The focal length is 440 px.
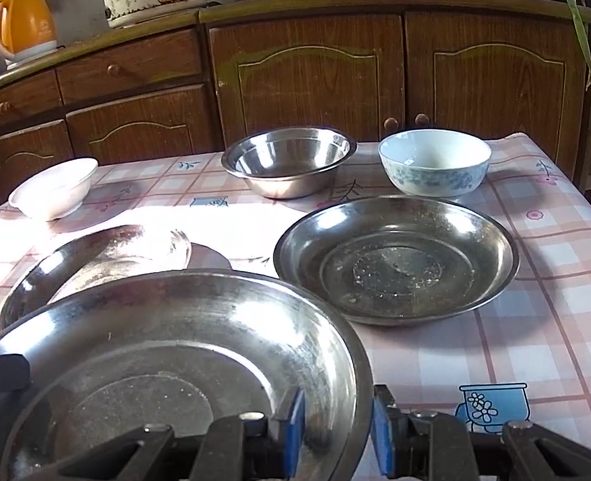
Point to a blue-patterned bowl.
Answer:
(432, 161)

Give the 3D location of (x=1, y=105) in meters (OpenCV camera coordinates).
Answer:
(-0.773, -0.374, 0.919)

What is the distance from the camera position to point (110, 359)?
0.659 ft

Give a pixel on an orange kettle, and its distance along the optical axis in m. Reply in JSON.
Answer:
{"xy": [21, 23], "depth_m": 0.935}

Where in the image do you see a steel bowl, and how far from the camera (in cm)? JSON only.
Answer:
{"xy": [288, 161], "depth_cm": 60.0}

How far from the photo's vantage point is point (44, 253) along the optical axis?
1.689 ft

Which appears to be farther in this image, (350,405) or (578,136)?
(578,136)

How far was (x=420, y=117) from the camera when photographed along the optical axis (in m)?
0.811

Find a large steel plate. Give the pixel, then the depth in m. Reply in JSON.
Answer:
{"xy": [135, 388], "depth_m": 0.187}

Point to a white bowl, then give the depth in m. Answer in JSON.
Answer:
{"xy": [52, 196], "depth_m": 0.550}

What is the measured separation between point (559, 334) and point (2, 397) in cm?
36.5

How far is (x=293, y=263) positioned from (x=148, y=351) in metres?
0.198

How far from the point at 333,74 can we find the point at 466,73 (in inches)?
10.03

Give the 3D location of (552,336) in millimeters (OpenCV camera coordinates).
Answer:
(196, 69, 287)

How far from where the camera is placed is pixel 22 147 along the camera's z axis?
3.204ft

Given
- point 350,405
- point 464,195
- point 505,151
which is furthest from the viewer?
point 505,151

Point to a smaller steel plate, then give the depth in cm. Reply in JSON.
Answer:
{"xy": [394, 261], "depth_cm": 40.2}

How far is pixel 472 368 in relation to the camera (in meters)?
0.276

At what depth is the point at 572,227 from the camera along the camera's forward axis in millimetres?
398

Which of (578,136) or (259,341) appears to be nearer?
(259,341)

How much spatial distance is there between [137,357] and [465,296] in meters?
0.259

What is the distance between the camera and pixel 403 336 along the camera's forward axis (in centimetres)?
31.2

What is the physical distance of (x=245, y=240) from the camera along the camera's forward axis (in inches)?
18.46
